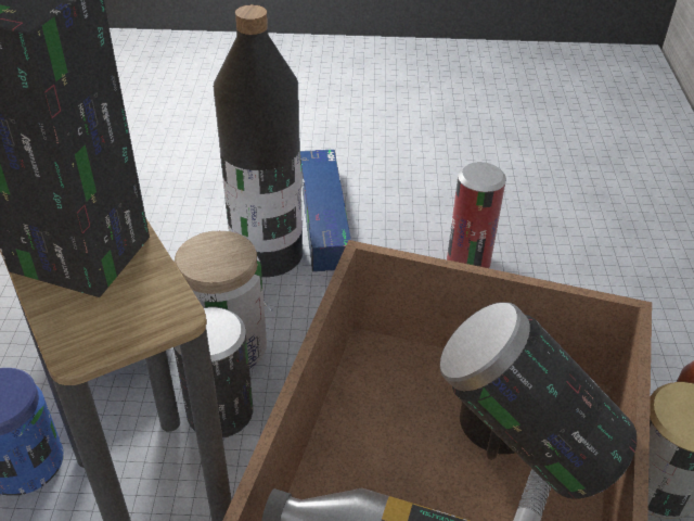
line length the box at (323, 208) to the bolt at (532, 499) = 46.2 centimeters
the can at (476, 214) camera depth = 89.8 centimeters
camera-nearest of the box at (323, 208) and the jar at (539, 401) = the jar
Euclidean distance the can at (476, 214) to the jar at (539, 401) = 35.1 centimeters
the bolt at (532, 499) z-depth = 65.4 centimeters
pixel (565, 254) depth estimate = 99.8 centimeters
range pixel (277, 445) to pixel (290, 403) = 3.6 centimeters
dist pixel (681, 59) to pixel (565, 254) = 53.3 centimeters
